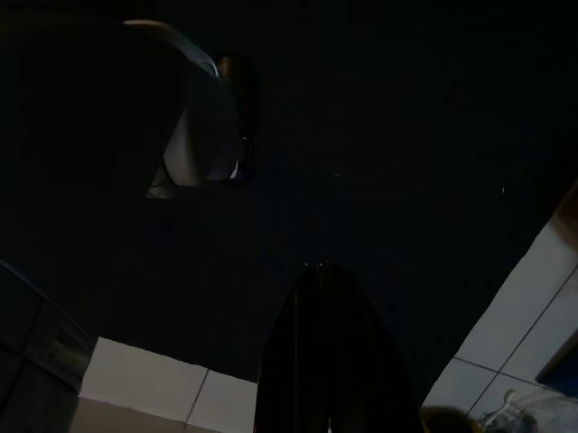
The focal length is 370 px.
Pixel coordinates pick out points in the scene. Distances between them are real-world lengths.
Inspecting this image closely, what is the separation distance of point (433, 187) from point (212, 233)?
0.411m

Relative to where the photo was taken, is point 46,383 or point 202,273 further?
point 202,273

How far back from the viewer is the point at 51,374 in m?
0.116

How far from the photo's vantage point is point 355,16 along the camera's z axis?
55.4 cm

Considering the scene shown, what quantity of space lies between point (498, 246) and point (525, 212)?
0.079 metres

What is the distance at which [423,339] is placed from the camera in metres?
0.779

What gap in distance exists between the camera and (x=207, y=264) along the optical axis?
71.4cm

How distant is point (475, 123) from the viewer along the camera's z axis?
24.16 inches

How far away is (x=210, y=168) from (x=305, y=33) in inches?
15.68

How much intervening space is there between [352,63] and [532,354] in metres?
0.758

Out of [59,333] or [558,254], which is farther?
[558,254]

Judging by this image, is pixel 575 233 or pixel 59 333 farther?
pixel 575 233

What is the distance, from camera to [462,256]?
2.297ft

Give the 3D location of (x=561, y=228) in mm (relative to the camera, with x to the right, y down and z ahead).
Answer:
(519, 33, 695)

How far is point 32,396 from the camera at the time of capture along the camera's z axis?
0.112 m

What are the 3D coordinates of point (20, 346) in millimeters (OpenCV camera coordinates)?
(-80, 40, 108)

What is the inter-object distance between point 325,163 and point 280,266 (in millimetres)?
223

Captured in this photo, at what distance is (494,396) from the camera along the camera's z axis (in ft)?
2.857

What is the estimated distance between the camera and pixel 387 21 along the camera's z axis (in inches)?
22.01

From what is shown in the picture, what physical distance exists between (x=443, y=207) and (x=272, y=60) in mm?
394

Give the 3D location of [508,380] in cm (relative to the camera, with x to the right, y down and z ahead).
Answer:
(51.4, 39.6, 85.2)
